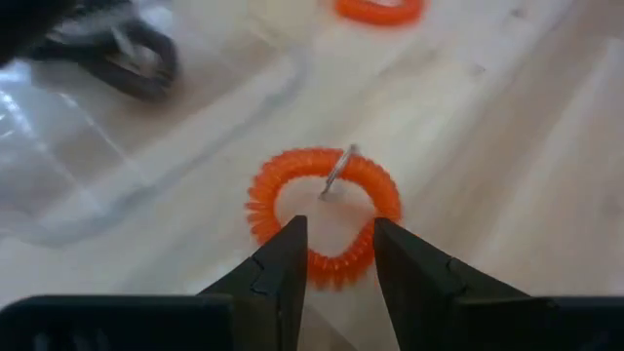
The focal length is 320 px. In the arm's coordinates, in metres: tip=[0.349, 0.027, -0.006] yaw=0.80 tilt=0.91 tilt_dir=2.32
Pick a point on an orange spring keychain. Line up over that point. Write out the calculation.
Orange spring keychain: at (322, 211)
Where the gripper would land: (342, 236)
Offset right in the picture: about -0.007 m
Offset up in the picture: about 0.010 m
Picture right, in the arm's axes = (cos(yaw), sin(yaw)) = (cos(0.80), sin(0.80)) = (0.697, 0.717)
Picture up, in the arm's axes = (-sin(yaw), cos(yaw)) = (-0.717, 0.697)
Move = offset right * picture right + offset up * picture up = -0.007 * (0.697, 0.717) + 0.010 * (-0.717, 0.697) = (-0.012, 0.002) m
Target = tip + move = (0.349, 0.027) + (-0.012, 0.002) = (0.337, 0.029) m
Length of the move = sqrt((-0.012)^2 + 0.002^2) = 0.012 m
Already lined up (within 0.02 m)? 0.012 < 0.02, so yes
